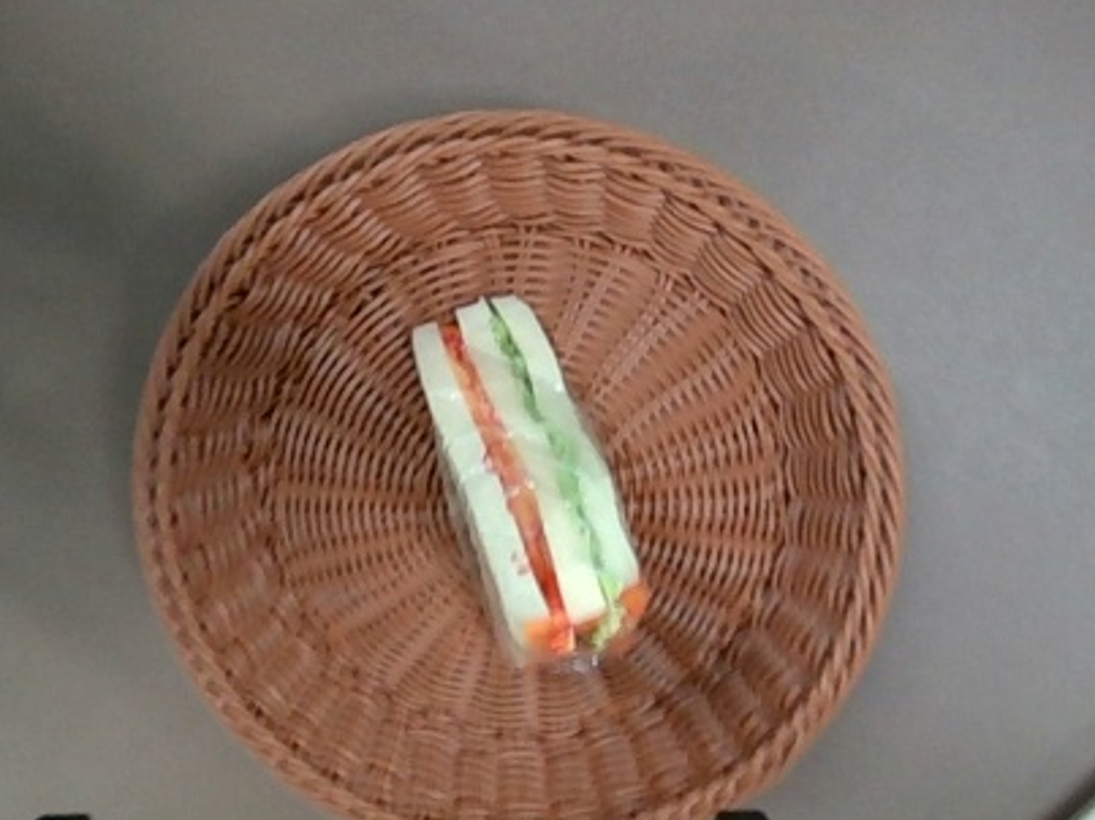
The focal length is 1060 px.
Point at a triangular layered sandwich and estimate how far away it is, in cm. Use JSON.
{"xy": [531, 479], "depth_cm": 34.9}
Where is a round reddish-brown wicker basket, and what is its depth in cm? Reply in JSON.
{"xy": [311, 631], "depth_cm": 45.9}
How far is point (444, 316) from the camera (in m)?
0.421
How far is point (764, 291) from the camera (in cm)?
38.3
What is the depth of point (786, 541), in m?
0.433
